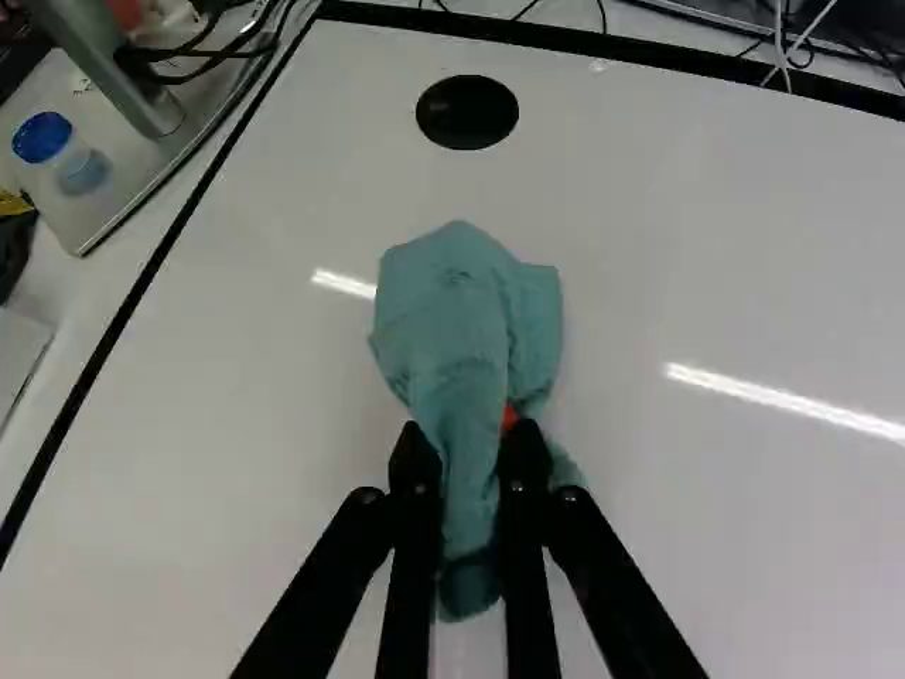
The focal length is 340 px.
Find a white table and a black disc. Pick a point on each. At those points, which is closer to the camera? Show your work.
White table: pixel (680, 524), depth ≈ 17.9 cm
Black disc: pixel (468, 113), depth ≈ 27.9 cm
Depths: 17.9 < 27.9
Closer: white table
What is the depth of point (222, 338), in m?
0.218
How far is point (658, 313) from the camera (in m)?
0.219
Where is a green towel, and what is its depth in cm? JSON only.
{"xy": [457, 318], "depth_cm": 14.4}
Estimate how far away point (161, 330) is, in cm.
22.1
